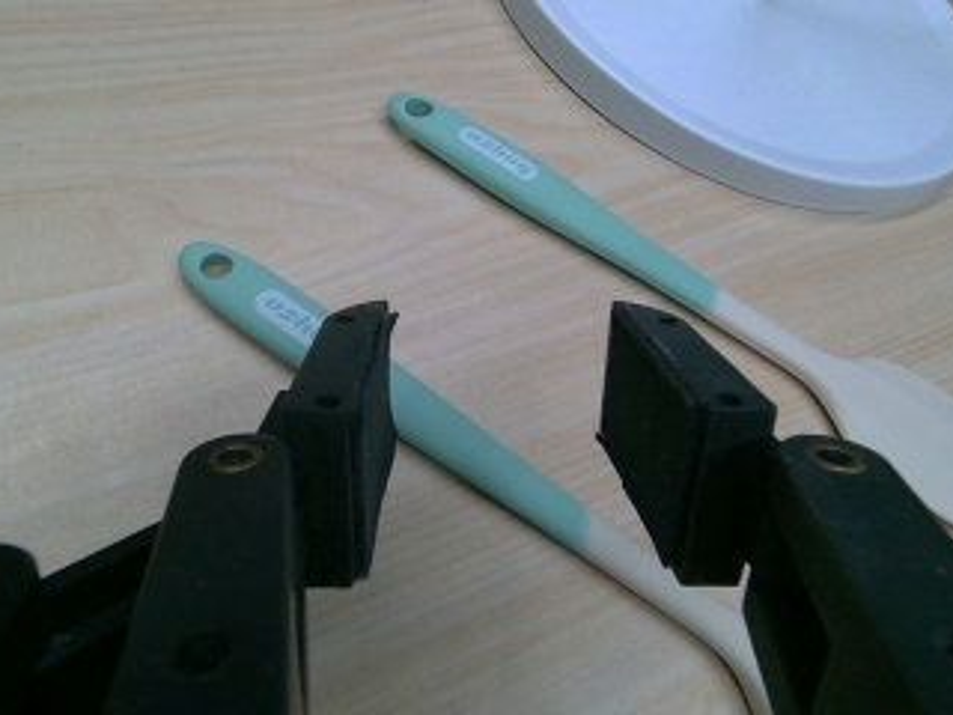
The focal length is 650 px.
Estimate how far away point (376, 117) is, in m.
0.185
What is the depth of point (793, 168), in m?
0.203
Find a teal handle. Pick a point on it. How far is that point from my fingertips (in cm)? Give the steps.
Where the fingertips would meet: pixel (516, 369), depth ≈ 11.2 cm
Teal handle: pixel (504, 171), depth ≈ 17.7 cm
Forward = object depth − fingertip depth = 17.7 − 11.2 = 6.5 cm
Right of the fingertips ≈ 0.3 cm
Down from the fingertips ≈ -5.3 cm
Total distance = √(forward² + right² + down²) = √(6.5² + 0.3² + (-5.3)²) = 8.4 cm
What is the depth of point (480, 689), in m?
0.124
